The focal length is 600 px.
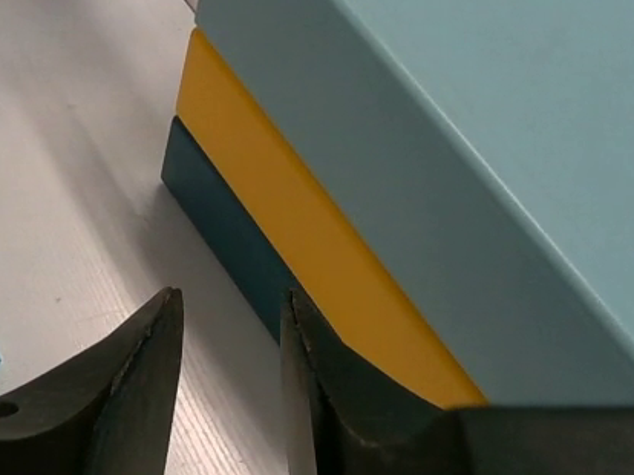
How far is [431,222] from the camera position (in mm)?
223

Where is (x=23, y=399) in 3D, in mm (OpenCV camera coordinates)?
(-40, 22, 77)

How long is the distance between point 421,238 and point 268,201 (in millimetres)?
101

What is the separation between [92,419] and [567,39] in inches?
9.14

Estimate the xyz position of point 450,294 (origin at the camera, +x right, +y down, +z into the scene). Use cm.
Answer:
(5.0, 2.2, 23.4)

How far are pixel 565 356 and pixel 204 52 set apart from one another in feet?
0.665

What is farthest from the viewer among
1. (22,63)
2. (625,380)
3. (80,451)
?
(22,63)

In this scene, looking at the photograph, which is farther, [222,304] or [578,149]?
[222,304]

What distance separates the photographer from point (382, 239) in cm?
25.1

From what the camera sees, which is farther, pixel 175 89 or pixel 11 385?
pixel 175 89

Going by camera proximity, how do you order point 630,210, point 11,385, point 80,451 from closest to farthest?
point 80,451, point 630,210, point 11,385

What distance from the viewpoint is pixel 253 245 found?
0.349 meters

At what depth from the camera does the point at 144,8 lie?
0.472 m

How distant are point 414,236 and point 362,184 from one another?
30 mm

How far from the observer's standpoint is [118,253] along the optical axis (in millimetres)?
384

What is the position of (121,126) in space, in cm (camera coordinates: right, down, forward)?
(-14.1, -8.1, 42.3)

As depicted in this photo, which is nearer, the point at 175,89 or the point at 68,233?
the point at 68,233

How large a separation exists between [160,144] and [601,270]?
31.8cm

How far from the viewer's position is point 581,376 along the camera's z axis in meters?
0.203

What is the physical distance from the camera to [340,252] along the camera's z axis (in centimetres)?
28.0

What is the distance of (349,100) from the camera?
0.224 metres

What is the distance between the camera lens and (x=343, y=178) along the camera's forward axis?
250 mm
